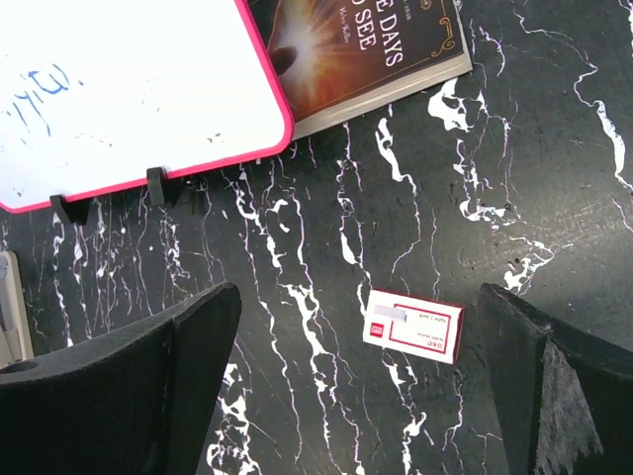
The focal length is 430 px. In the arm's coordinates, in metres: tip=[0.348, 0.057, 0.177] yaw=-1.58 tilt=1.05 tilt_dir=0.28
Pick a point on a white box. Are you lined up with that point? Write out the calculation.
White box: pixel (412, 326)
Going straight down, the gripper lands at: (469, 288)
Offset right in the image: about -0.039 m
Offset up in the image: about -0.025 m
Image right, in the arm's axes = (cos(yaw), sin(yaw)) = (cos(-1.58), sin(-1.58)) = (-0.009, -1.000)
Image up, in the arm's axes = (-sin(yaw), cos(yaw)) = (1.000, -0.009)
Move = offset right * image right + offset up * image up = -0.039 * (-0.009, -1.000) + (-0.025) * (1.000, -0.009) = (-0.025, 0.039) m
Target = tip + move = (0.348, 0.057) + (-0.025, 0.039) = (0.323, 0.096) m
Length of the move = sqrt((-0.025)^2 + 0.039^2) = 0.046 m
Lined up (within 0.02 m)? 0.046 >= 0.02, so no
